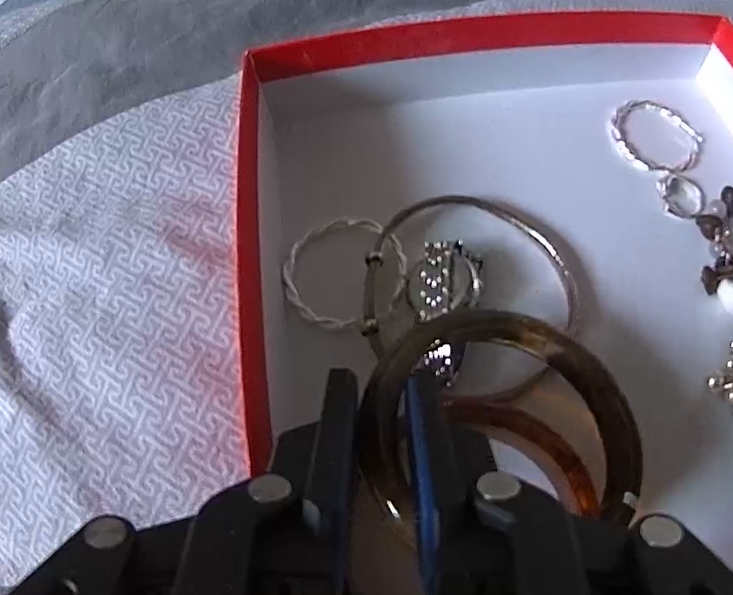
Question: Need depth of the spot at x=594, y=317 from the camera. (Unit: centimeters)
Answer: 16.0

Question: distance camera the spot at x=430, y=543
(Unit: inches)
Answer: 3.0

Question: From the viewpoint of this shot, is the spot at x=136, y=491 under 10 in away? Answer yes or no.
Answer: Yes.

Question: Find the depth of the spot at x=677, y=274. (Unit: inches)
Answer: 6.4

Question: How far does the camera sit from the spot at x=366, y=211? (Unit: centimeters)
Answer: 18.1

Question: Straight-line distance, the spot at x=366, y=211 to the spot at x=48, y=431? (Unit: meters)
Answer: 0.134

